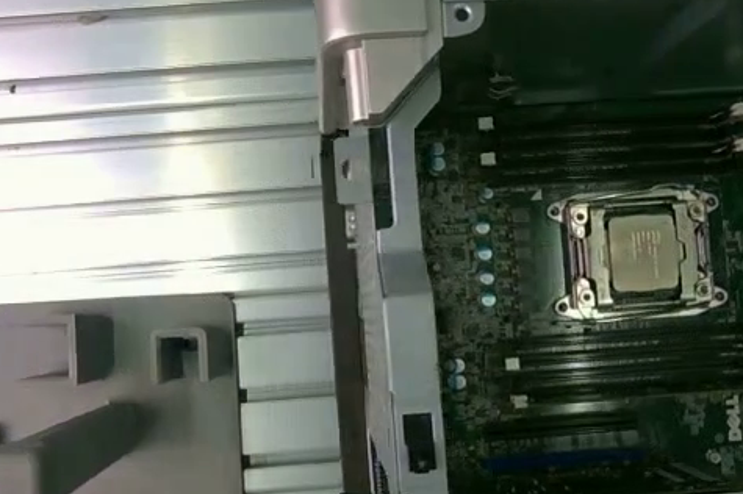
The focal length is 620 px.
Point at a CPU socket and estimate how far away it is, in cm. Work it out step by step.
Position in the image: (640, 250)
Endpoints: (568, 258), (708, 248)
Apparent size = sqrt((708 - 568)^2 + (258 - 248)^2) = 140 px
Real size: about 8.4 cm
Distance from the camera = focal length * real size / apparent size = 620 * 8.4 / 140 = 37.2 cm
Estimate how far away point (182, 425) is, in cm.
36.4
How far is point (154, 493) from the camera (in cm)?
36.1
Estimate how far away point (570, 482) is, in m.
0.316
